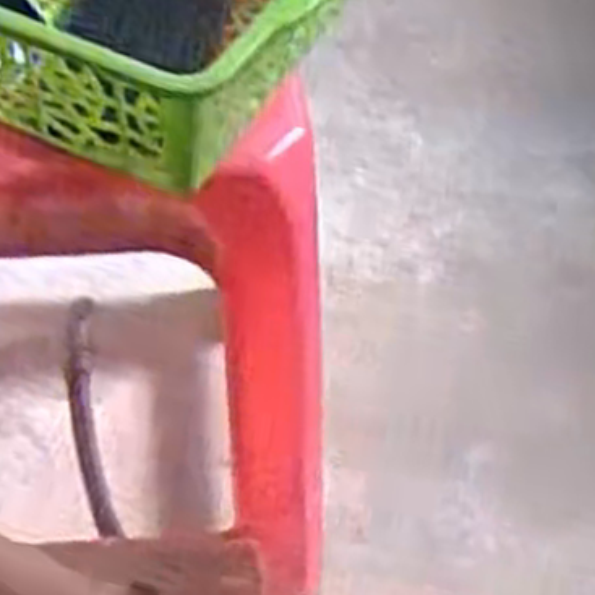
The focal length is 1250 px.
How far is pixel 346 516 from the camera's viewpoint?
102.9 cm

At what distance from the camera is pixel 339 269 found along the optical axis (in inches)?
46.14

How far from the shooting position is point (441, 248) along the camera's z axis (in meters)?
1.203

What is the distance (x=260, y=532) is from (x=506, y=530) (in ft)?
1.030

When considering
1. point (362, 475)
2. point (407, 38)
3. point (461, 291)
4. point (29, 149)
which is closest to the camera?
point (29, 149)

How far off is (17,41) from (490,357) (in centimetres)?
65.6

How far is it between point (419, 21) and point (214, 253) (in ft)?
3.029

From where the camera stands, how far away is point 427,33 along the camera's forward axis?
4.859 feet

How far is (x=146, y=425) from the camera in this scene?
1.084m

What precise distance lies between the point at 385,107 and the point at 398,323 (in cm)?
33.1

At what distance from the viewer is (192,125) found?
0.542 meters

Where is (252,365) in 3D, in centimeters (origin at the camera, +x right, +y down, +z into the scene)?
(-2.5, 3.8, 70.0)

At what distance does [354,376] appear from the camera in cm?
108.3

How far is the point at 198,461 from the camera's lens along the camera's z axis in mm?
1080

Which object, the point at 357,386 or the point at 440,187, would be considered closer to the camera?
the point at 357,386

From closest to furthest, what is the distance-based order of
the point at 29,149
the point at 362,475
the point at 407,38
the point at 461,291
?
the point at 29,149, the point at 362,475, the point at 461,291, the point at 407,38

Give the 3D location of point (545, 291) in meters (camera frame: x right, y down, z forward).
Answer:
(0.229, -0.006, 1.167)

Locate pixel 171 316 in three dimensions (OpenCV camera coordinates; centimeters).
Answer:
(-11.1, 1.7, 110.3)

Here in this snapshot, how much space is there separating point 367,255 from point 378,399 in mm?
174

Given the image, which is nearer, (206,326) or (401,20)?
(206,326)

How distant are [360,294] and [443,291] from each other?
79 mm

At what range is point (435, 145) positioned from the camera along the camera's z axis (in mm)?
1317

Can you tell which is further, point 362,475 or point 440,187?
point 440,187
